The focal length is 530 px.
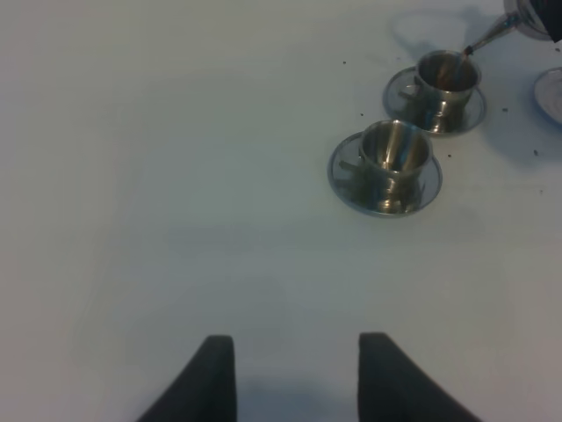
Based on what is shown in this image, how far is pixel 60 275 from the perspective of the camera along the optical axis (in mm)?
392

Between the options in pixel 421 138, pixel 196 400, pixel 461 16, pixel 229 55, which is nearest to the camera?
pixel 196 400

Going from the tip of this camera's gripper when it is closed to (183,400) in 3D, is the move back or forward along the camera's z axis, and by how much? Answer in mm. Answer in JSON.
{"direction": "back", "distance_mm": 33}

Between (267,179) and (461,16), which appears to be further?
(461,16)

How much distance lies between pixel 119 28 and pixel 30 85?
0.360 ft

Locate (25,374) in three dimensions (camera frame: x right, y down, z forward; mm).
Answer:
(-170, 105, 351)

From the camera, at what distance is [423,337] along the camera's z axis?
375mm

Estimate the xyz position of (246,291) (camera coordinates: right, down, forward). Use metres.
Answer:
(-0.029, 0.056, 0.390)

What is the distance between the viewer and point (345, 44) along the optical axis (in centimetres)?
54.8

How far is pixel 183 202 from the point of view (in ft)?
1.416

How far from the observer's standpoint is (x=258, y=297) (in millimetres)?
387

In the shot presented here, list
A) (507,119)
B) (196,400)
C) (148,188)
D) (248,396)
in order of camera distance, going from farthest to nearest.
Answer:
(507,119) → (148,188) → (248,396) → (196,400)

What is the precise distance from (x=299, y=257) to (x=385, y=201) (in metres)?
0.083

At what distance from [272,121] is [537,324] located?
0.271m

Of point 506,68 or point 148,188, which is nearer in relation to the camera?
point 148,188

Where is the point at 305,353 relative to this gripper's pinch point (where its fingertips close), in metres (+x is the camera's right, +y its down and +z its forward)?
(0.010, 0.065, 0.242)

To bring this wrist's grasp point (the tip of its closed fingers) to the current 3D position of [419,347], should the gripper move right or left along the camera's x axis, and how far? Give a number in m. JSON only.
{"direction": "right", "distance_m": 0.089}

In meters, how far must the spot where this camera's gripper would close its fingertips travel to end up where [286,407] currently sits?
0.240

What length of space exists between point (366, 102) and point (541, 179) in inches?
6.57

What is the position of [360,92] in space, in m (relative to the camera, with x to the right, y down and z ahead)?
(0.071, -0.116, 0.510)

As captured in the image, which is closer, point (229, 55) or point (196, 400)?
point (196, 400)

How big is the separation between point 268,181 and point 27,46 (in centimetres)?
28.7

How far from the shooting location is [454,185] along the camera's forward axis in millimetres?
451

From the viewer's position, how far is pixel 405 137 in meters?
0.418

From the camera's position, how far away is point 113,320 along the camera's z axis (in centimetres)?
37.4

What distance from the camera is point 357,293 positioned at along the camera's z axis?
39.2 cm

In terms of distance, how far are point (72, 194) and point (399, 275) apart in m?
0.266
